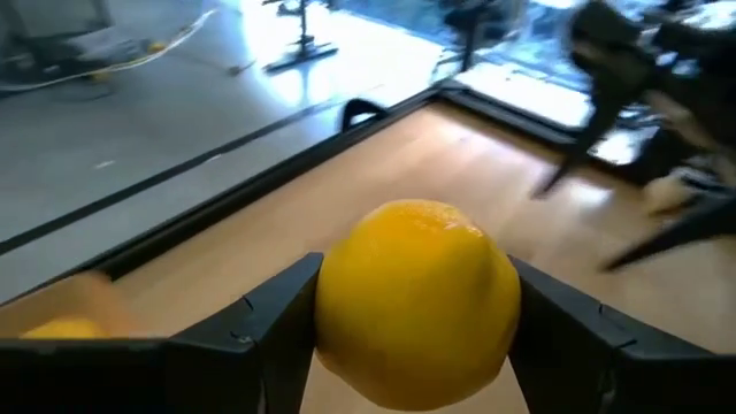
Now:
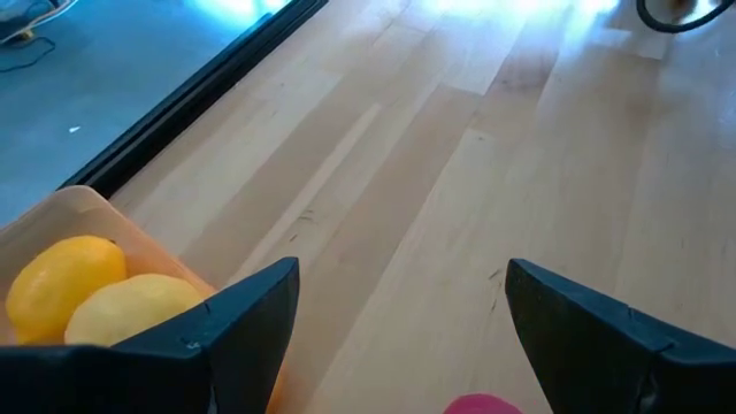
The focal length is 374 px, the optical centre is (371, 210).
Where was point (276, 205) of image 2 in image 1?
hidden
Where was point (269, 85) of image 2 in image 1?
[290, 204]
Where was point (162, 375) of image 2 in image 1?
on the gripper
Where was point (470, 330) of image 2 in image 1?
out of view
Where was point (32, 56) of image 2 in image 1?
[95, 94]
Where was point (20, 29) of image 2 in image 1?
[95, 71]
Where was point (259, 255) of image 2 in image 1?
hidden
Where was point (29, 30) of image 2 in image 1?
[102, 73]
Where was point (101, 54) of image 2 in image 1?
[154, 107]
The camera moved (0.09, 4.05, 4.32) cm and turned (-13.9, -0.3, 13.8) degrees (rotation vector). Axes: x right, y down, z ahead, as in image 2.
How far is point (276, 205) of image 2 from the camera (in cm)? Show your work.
Same point in image 1: hidden, so can't triangulate
Depth ≈ 30.0 cm
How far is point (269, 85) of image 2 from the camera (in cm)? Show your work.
Same point in image 1: (290, 204)
Lens distortion: small
Corrected for the turn = (290, 204) rotated by (13.9, 0.3, -13.8) degrees = (280, 132)
Shift in y = 132 − 85 = 47 px
Pixels from centre = 132 − 210 = -78 px
Depth = (focal length × move down − pixels from centre × move ahead) / shift = (374 × 4.05 − (-78) × 4.32) / 47 = (1514.7 − (-336.96)) / 47 = 1851.66 / 47 = 39.4 cm
